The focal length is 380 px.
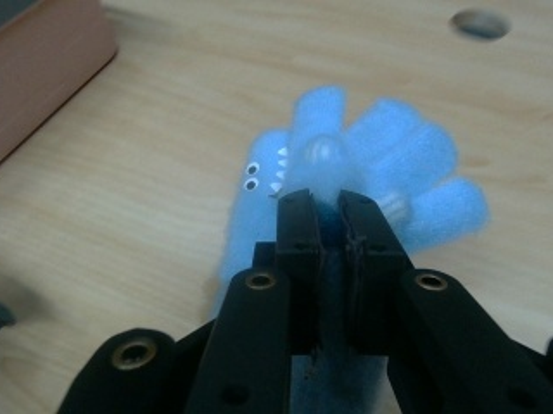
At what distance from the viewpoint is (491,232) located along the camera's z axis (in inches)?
8.48

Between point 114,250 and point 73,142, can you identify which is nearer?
point 114,250

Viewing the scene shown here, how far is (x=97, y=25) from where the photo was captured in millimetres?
301

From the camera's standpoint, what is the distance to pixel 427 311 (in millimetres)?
62

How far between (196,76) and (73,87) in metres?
0.096

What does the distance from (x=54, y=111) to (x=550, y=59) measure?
0.398 m

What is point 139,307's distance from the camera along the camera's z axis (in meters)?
0.204

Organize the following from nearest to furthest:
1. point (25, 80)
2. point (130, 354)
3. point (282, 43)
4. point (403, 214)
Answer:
point (130, 354), point (403, 214), point (25, 80), point (282, 43)

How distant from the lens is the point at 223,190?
24.4 cm

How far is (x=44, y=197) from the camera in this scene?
0.250 m

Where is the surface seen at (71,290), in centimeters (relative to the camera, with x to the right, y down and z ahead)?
(-11.4, 4.7, 21.2)

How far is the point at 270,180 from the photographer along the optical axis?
0.488 ft

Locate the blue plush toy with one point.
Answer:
(353, 185)

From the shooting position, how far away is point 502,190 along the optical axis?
23.1 cm

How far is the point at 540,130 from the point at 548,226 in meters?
0.082

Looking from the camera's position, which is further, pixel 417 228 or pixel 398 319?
pixel 417 228

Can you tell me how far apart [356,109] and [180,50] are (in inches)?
6.57

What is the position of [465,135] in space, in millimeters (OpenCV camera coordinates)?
(132, -50, 258)
